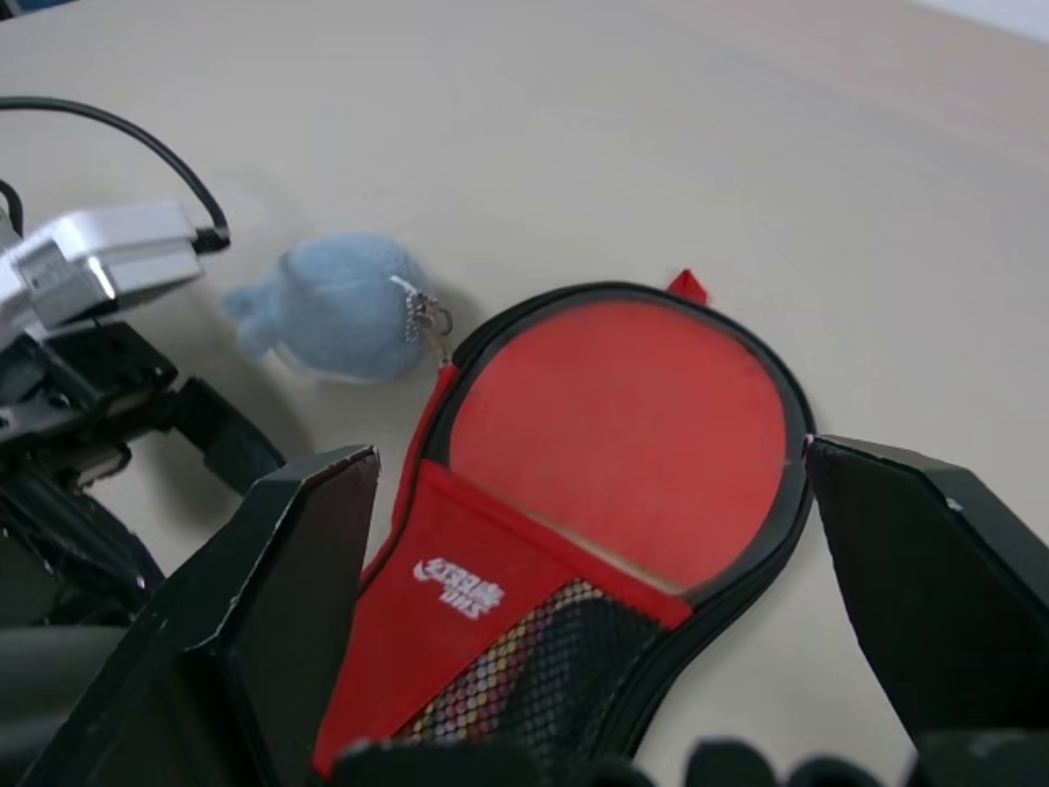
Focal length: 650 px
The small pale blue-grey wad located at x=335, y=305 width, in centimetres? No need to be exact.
I'd put it at 8 centimetres.
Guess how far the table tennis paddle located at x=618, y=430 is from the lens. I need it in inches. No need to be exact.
The camera is 12 inches from the table tennis paddle located at x=618, y=430.
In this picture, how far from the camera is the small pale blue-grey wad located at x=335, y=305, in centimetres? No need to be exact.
29 centimetres or so.
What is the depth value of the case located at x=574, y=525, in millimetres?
That's 271 millimetres.
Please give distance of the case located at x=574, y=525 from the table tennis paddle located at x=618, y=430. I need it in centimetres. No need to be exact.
About 5 centimetres, straight-line.
